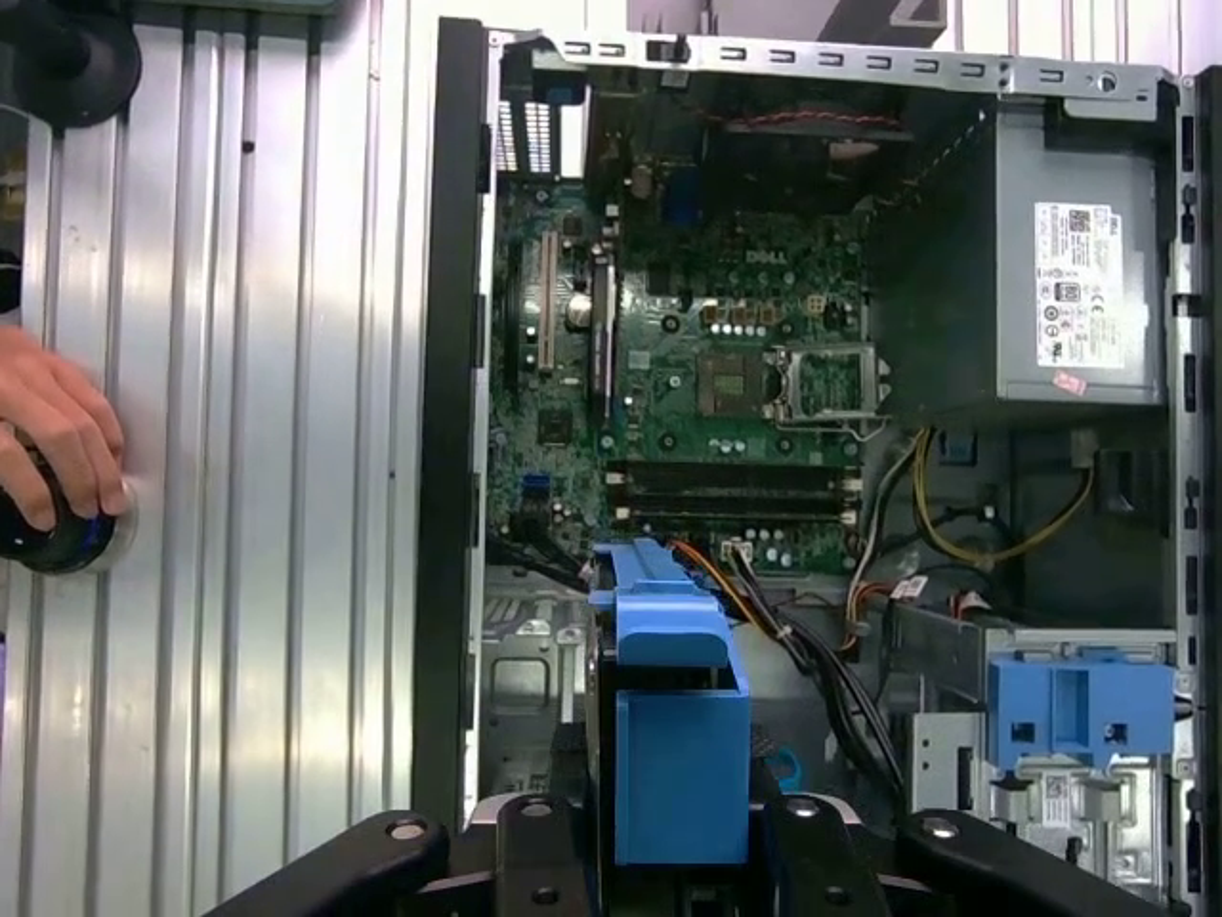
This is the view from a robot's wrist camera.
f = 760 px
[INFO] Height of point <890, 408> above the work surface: 4.5 centimetres
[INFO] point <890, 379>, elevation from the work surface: 4.3 centimetres
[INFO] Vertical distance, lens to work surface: 49.2 centimetres
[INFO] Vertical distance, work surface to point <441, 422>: 17.5 centimetres
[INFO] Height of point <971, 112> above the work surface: 15.1 centimetres
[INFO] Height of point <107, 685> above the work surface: 0.0 centimetres
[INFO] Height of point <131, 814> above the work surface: 0.0 centimetres
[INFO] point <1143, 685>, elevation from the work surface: 16.7 centimetres
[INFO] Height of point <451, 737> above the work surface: 17.4 centimetres
